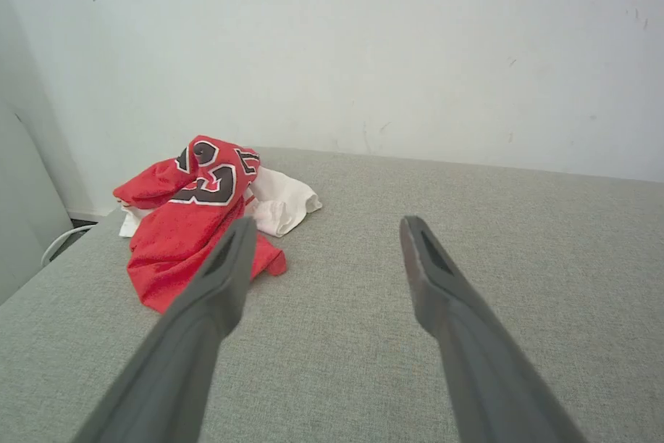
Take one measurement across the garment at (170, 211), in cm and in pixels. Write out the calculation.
True span ≈ 13.7 cm
Edge pixels: (127, 266), (227, 142)
Apparent span = √((227 − 127)² + (266 − 142)²) = 159 px
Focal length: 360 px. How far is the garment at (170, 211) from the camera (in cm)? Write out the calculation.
Distance = focal length × true span ÷ apparent span = 360 × 13.7 ÷ 159 = 31.0 cm
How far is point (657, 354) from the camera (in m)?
0.240
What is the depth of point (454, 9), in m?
0.556
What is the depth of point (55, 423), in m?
0.225
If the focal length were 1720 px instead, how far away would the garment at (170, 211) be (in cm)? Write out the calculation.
Distance = focal length × true span ÷ apparent span = 1720 × 13.7 ÷ 159 = 148.2 cm
